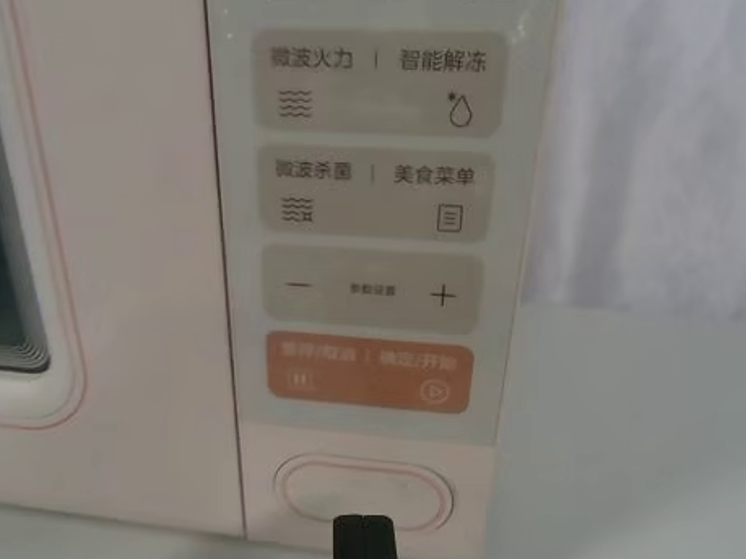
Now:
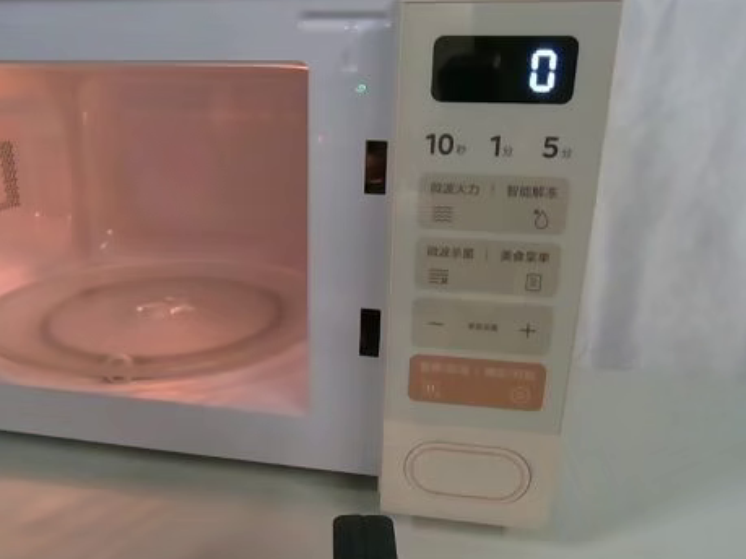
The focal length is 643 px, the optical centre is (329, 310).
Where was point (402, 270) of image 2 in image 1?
[239, 201]
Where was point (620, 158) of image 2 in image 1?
[609, 36]
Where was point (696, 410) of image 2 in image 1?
[690, 362]
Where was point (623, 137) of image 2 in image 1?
[614, 7]
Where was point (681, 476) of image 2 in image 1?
[669, 461]
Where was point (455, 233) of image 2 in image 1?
[319, 137]
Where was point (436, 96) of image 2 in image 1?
out of view
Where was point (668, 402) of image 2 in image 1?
[656, 351]
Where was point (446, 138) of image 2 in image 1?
out of view
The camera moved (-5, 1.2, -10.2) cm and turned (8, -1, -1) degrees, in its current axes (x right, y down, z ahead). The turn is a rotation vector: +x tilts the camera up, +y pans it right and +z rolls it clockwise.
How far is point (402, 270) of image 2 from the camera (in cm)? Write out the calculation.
Match in image 1: (239, 201)
Lens distortion: small
Without the rotation = (239, 201) rotated by (-8, 1, 1) degrees = (253, 291)
Parallax in x = 253 − 402 = -149 px
Pixels from centre = 253 − 329 = -76 px
Depth = (focal length × move right − pixels from centre × move ahead) ÷ parallax = (643 × (-5) − (-76) × (-10.2)) ÷ (-149) = (-3215 − 775.2) ÷ (-149) = -3990.2 ÷ (-149) = 26.8 cm
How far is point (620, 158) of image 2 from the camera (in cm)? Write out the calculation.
Match in image 1: (609, 36)
Lens distortion: small
Without the rotation = (609, 36) rotated by (-8, 1, 1) degrees = (613, 140)
Parallax in y = 140 − 158 = -18 px
Pixels from centre = 140 − 310 = -170 px
Depth = (focal length × move down − pixels from centre × move ahead) ÷ parallax = (643 × 1.2 − (-170) × (-10.2)) ÷ (-18) = (771.6 − 1734) ÷ (-18) = -962.4 ÷ (-18) = 53.5 cm
